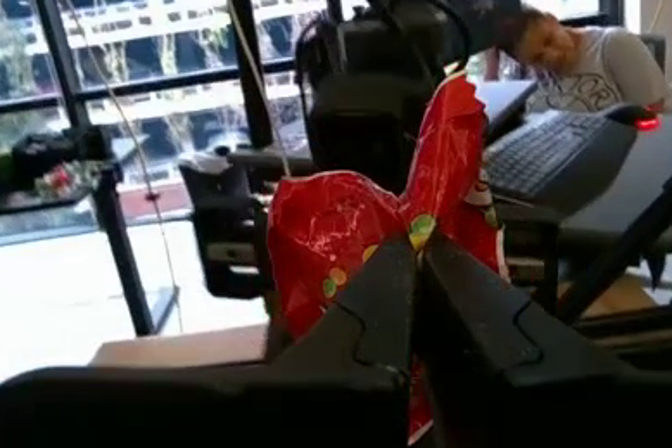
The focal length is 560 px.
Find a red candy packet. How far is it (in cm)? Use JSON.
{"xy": [339, 213], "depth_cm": 12.2}
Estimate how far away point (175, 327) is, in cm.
236.7
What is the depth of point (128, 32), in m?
3.284
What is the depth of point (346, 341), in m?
0.065
